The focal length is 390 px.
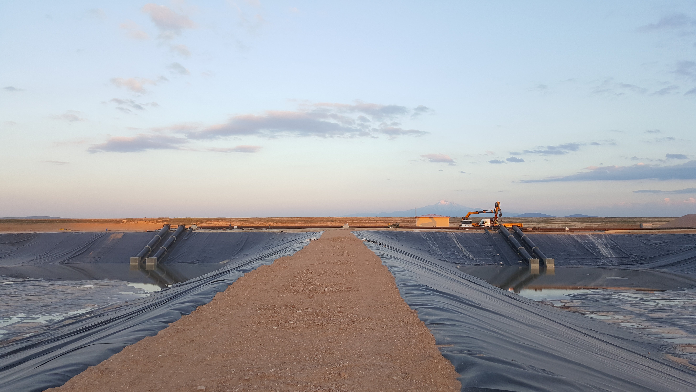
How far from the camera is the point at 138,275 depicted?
22.3 m

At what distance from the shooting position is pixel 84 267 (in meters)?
25.0

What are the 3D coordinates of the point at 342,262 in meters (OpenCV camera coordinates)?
(-0.18, 2.28, 13.38)

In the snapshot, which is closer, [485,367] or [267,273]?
[485,367]

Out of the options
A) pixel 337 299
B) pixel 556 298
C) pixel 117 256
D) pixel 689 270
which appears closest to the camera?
pixel 337 299

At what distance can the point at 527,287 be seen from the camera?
19.4m

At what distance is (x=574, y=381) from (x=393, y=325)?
2589 millimetres

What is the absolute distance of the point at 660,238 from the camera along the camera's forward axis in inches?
1093

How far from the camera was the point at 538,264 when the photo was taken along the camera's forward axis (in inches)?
980

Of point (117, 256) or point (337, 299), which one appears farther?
point (117, 256)

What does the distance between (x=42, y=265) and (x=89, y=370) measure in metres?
27.3

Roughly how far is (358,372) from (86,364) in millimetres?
3339

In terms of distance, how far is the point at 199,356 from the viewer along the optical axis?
197 inches

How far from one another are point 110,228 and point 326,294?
49731 millimetres

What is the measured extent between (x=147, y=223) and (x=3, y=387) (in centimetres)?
6457

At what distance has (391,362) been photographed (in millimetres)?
4750

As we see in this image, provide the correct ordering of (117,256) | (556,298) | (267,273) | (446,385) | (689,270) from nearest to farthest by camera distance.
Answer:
(446,385), (267,273), (556,298), (689,270), (117,256)

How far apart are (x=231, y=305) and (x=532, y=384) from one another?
18.5 ft

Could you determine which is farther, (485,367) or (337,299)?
(337,299)

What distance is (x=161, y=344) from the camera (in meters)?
5.50

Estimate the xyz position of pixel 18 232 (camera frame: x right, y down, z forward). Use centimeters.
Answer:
(-2974, 326, 3538)

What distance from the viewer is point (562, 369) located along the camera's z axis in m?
5.23

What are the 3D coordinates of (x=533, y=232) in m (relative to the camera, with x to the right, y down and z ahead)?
(14.95, 2.95, 31.53)
